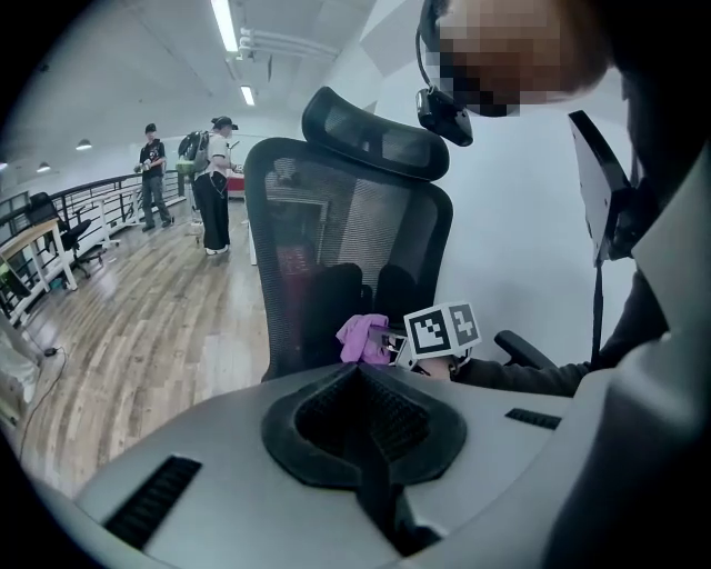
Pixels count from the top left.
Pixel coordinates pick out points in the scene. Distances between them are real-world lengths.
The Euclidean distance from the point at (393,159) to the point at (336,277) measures 30.8 cm.
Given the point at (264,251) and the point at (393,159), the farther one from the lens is the point at (393,159).
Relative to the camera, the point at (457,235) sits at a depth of 50.2 cm.
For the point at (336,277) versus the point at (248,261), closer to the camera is the point at (336,277).
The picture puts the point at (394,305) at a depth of 43.0 cm.
